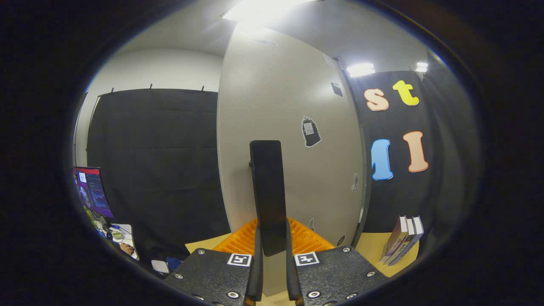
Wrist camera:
Query: Identify whichever of point (183, 127) and point (349, 237) lies farther from the camera.
Result: Point (183, 127), by depth.
Query: How far does point (222, 217) lie from the point of view of this shot?
Result: Point (222, 217) sits about 109.3 centimetres away.
Query: How far is point (376, 151) from me, looking through this camera?
Result: About 83.7 centimetres.
